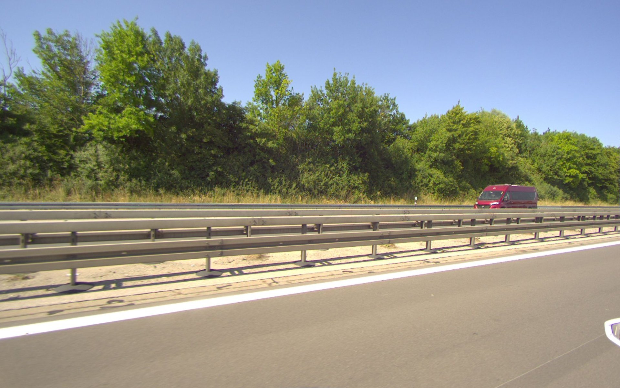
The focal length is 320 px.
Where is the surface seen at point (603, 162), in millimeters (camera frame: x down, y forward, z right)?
(-7086, 68870, 63037)

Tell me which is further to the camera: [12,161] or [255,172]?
[255,172]

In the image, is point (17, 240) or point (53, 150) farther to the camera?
point (53, 150)

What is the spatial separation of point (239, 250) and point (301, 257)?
5.18 feet

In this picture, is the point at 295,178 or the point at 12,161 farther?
the point at 295,178

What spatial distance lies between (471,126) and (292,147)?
2161 cm

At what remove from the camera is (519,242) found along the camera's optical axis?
10.5 metres

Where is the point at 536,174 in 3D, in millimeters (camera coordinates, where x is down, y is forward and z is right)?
(-3384, 52010, 36648)

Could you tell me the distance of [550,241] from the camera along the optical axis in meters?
11.1

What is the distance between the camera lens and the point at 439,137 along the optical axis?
38437 mm

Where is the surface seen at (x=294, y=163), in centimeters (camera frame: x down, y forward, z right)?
(-274, 2788, -155)

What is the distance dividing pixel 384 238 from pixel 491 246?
4299 mm

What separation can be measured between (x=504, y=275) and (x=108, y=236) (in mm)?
7836

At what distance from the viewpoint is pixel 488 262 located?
748 centimetres

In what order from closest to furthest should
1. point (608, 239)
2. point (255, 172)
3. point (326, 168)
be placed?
1. point (608, 239)
2. point (255, 172)
3. point (326, 168)

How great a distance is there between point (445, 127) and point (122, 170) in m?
34.3

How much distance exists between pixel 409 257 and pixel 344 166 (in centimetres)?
2355

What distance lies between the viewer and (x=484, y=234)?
11875mm

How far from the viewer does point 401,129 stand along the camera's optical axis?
38.7 metres

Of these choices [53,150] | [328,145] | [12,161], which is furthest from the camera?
[328,145]

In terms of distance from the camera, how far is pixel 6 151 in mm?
18276

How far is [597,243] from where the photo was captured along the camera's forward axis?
10753 millimetres

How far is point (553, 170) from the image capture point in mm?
53365
